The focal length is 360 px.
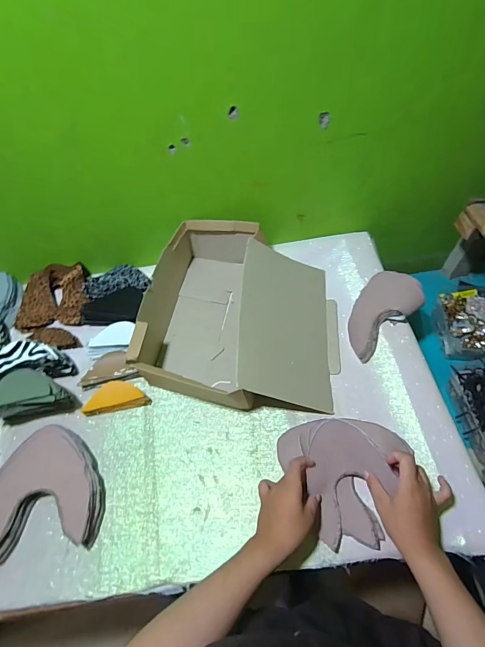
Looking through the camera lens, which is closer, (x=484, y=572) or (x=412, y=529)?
(x=412, y=529)

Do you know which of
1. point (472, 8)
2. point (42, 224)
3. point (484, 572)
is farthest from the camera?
point (42, 224)

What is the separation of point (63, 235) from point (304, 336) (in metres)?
0.53

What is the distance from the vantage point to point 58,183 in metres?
0.65

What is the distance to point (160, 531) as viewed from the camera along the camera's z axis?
53.8 centimetres

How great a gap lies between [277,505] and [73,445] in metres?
0.34

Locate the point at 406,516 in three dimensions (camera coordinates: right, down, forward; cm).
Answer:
(20.3, 23.8, 44.4)

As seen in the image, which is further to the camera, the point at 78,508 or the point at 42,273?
the point at 42,273

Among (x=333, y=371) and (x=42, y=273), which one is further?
(x=42, y=273)

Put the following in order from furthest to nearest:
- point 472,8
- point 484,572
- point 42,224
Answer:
point 42,224
point 484,572
point 472,8

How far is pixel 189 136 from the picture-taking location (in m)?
0.58

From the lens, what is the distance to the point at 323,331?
2.277 ft

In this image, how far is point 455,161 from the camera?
745mm

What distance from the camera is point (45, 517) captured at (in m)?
0.55

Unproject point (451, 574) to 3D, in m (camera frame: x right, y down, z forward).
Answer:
(0.236, 0.284, 0.406)

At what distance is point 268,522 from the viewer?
1.541 ft

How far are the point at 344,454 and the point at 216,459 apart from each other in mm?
205

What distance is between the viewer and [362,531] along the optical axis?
1.787 ft

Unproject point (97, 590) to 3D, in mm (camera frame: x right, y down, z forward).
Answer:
(-201, 369, 496)

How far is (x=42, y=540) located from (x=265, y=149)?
0.71 metres

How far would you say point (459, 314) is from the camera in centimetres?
77.1

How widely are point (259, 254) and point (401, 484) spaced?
0.45 m

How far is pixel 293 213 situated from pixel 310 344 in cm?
27.3
